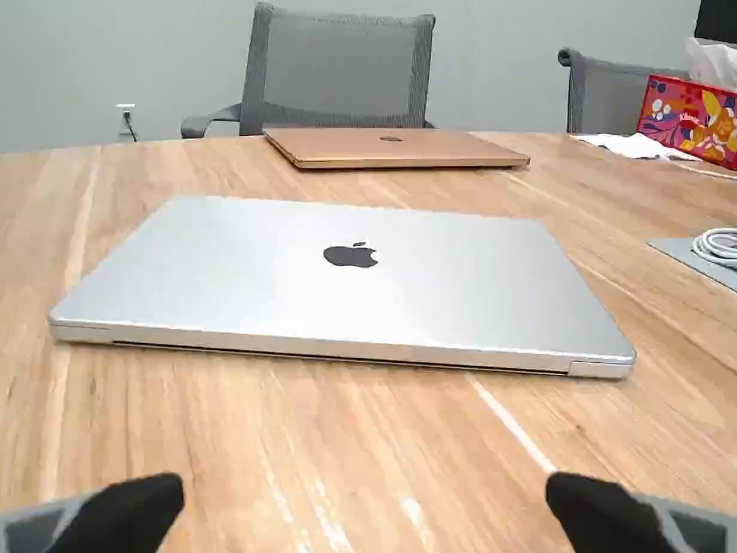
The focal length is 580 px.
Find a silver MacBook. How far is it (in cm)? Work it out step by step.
Position in the image: (216, 274)
Opposite edges: (98, 265), (597, 299)
Apparent size = sqrt((597 - 98)^2 + (299 - 265)^2) = 500 px
True size ≈ 31.0 cm
Distance = focal length * true size / apparent size = 580 * 31.0 / 500 = 36.0 cm
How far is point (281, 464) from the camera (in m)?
0.24
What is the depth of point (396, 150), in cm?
70.4
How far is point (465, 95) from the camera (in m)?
2.62
